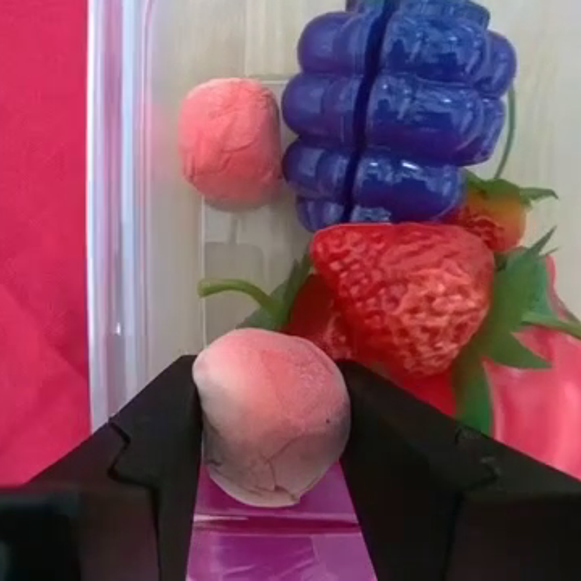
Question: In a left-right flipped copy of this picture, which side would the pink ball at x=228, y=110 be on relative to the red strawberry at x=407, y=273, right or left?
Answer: right

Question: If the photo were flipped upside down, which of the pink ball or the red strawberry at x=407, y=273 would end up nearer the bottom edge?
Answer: the pink ball

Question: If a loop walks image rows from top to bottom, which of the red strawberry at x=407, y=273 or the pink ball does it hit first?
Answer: the pink ball

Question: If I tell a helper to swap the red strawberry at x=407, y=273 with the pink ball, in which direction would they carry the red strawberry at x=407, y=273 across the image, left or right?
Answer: left

